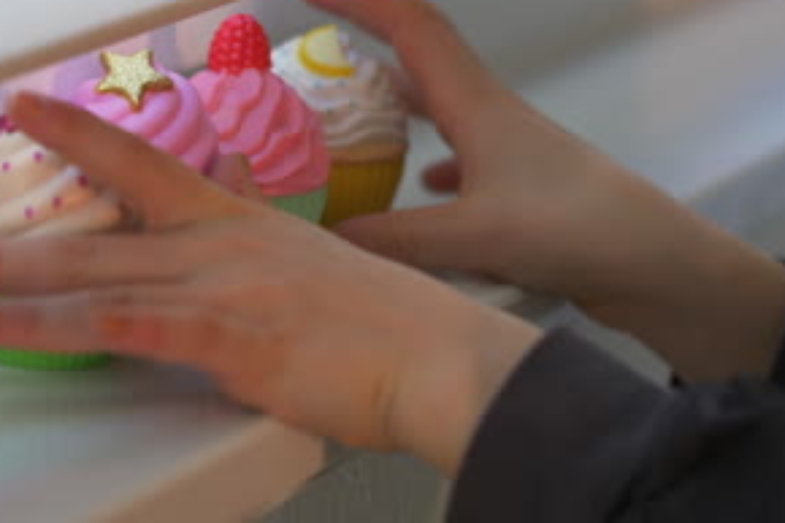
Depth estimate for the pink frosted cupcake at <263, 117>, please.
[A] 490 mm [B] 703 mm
[B]

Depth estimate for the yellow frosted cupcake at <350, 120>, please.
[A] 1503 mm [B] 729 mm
[B]

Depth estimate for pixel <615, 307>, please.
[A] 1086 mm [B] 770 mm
[B]

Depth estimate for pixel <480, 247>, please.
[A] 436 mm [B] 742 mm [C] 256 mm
[B]

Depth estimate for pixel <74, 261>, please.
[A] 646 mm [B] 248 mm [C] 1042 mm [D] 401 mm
[A]

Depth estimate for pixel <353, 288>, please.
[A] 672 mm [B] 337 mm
[A]

